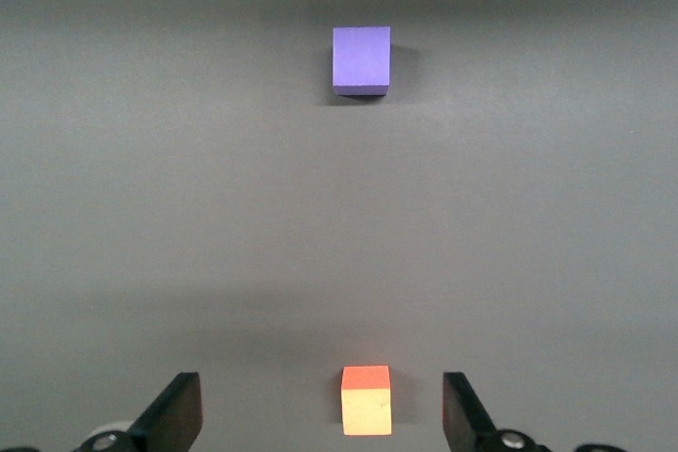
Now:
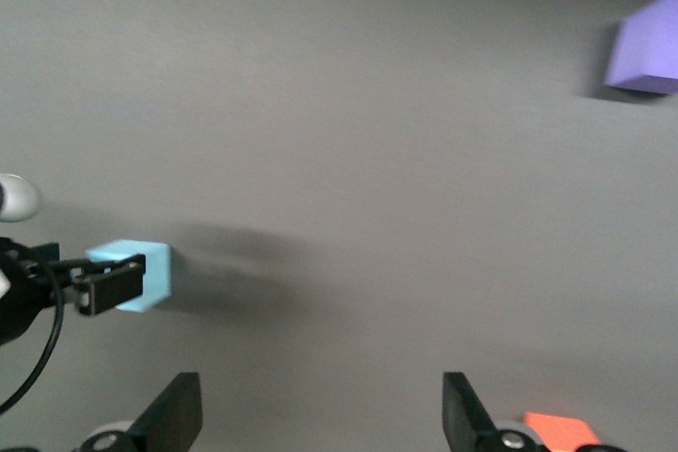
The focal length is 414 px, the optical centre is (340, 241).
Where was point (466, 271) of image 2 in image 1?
[266, 257]
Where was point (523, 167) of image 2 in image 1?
[290, 167]
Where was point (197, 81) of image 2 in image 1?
[27, 139]
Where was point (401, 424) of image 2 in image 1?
[247, 394]
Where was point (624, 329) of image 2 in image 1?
[401, 284]
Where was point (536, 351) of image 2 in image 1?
[338, 314]
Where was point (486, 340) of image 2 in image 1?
[296, 311]
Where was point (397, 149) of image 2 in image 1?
[191, 169]
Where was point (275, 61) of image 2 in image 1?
[84, 114]
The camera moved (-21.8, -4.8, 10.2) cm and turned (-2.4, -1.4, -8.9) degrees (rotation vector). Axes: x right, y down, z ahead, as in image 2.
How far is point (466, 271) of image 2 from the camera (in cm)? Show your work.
Match in image 1: (266, 257)
Lens distortion: small
Corrected for the turn = (266, 257) rotated by (2.4, 1.4, 8.9) degrees = (276, 229)
Disparity in x = 276 − 466 = -190 px
Pixels from centre = 276 − 340 = -64 px
Depth = (focal length × move right − pixels from centre × move ahead) ÷ disparity = (414 × (-21.8) − (-64) × 10.2) ÷ (-190) = (-9025.2 − (-652.8)) ÷ (-190) = -8372.4 ÷ (-190) = 44.1 cm
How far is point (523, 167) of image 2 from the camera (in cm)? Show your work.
Match in image 1: (290, 167)
Lens distortion: small
Corrected for the turn = (290, 167) rotated by (2.4, 1.4, 8.9) degrees = (313, 143)
Disparity in x = 313 − 523 = -210 px
Pixels from centre = 313 − 340 = -27 px
Depth = (focal length × move right − pixels from centre × move ahead) ÷ disparity = (414 × (-21.8) − (-27) × 10.2) ÷ (-210) = (-9025.2 − (-275.4)) ÷ (-210) = -8749.8 ÷ (-210) = 41.7 cm
